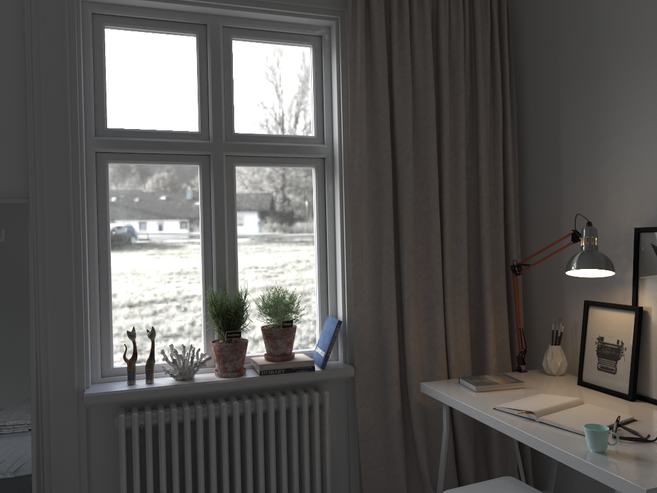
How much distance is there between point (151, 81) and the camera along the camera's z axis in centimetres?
239

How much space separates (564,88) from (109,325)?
2167mm

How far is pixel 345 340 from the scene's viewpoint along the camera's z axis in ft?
8.34

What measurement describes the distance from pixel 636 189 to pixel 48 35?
7.47 feet

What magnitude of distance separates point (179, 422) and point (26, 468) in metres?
0.54

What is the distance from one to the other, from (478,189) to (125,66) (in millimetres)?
1646

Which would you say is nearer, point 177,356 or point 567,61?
point 177,356

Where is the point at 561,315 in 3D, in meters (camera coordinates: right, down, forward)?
(1.03, 0.31, 2.51)

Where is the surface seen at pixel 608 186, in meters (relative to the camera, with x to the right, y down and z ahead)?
(1.11, -0.23, 2.25)

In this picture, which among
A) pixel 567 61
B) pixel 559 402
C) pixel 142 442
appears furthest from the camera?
pixel 567 61

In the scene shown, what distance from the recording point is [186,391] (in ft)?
7.31

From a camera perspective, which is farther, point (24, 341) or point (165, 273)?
point (165, 273)

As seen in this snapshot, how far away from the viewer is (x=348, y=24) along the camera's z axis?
2.45 meters

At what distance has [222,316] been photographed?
7.61 ft

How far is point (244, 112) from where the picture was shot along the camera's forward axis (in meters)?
2.52

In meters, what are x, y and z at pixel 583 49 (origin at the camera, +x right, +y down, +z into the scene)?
(1.06, -0.81, 2.36)

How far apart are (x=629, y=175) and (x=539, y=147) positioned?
531 millimetres

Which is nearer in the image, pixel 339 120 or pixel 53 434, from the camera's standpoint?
pixel 53 434

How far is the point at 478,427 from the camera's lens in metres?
2.64

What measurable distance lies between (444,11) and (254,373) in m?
1.82

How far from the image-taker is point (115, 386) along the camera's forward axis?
222cm

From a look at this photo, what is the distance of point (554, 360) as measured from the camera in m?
2.39

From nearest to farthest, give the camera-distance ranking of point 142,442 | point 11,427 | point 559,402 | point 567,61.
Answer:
1. point 559,402
2. point 11,427
3. point 142,442
4. point 567,61
